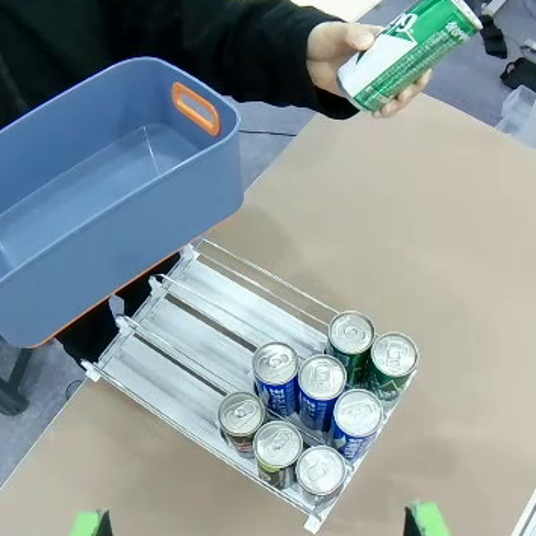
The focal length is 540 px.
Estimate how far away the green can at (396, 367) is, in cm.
59.7
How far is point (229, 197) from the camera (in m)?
0.49
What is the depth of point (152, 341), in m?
0.75
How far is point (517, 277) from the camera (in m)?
0.76
